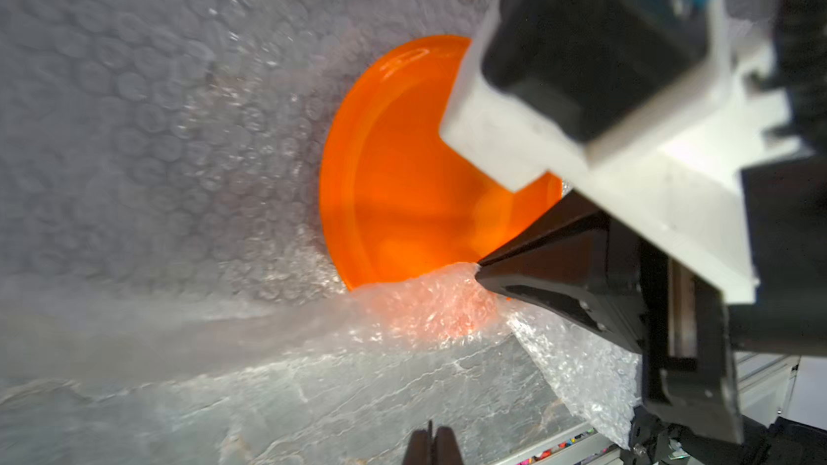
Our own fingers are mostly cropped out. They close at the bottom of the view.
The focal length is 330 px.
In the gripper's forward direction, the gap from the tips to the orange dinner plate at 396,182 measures 11.8 cm.
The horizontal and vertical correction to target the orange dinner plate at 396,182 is 1.3 cm left and 4.1 cm up.
